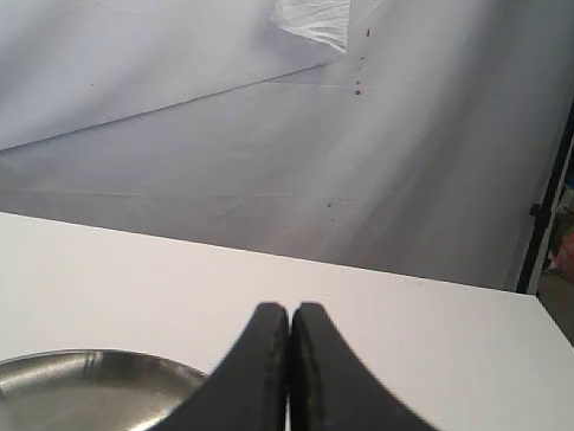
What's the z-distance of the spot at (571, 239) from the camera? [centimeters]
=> about 309.0 cm
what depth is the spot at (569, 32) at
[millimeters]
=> about 1191 mm
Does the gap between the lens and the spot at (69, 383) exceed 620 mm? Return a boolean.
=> false
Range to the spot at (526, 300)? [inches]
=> about 28.5 in
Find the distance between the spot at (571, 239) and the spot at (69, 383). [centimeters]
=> about 311.9 cm
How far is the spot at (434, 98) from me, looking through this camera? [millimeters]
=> about 1225 mm
